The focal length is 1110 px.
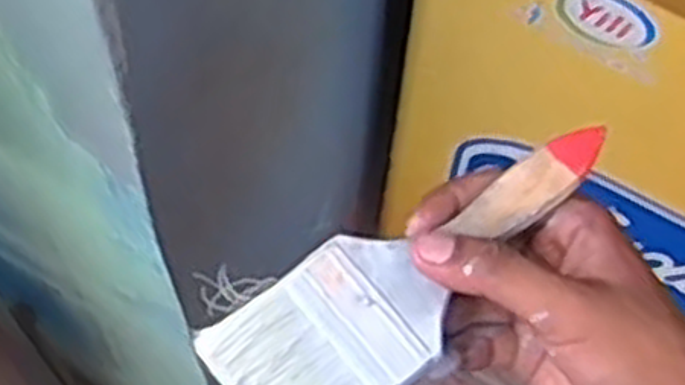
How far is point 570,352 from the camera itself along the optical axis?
401 mm

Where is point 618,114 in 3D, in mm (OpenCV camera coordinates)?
(221, -62, 898)

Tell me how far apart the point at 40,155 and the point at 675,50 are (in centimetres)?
45.7

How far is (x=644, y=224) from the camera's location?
3.302ft

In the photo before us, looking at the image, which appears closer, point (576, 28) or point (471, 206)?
point (471, 206)

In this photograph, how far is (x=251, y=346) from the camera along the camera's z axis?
39.9cm

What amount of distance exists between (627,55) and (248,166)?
0.31 m

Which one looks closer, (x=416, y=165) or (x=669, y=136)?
(x=669, y=136)

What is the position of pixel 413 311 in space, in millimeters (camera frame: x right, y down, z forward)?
(26, 43, 407)

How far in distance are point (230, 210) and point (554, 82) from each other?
287 millimetres

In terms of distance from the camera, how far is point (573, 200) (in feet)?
1.42

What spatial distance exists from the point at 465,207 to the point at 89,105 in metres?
0.31

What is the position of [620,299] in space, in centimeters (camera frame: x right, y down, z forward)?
(10.0, 3.8, 40.1)

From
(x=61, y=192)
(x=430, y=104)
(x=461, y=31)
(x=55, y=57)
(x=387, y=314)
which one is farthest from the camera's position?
(x=430, y=104)

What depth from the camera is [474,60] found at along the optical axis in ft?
3.11

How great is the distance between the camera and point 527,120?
96.4cm

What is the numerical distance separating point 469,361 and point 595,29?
0.46m

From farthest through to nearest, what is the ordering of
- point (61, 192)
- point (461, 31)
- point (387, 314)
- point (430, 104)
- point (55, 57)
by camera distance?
1. point (430, 104)
2. point (461, 31)
3. point (61, 192)
4. point (55, 57)
5. point (387, 314)

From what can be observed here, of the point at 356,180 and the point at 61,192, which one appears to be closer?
the point at 61,192

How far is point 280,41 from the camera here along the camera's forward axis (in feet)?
2.84

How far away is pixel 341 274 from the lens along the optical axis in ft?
1.35

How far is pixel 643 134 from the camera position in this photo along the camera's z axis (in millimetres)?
905

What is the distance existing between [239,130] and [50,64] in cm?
25.6
